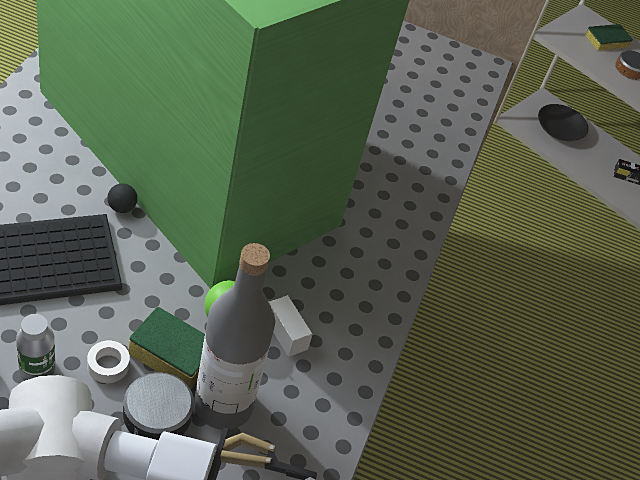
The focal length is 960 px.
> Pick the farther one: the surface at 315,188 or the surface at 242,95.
the surface at 315,188
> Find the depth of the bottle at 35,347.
~113.8 cm
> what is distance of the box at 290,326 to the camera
~126.8 cm
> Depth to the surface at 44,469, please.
~102.9 cm
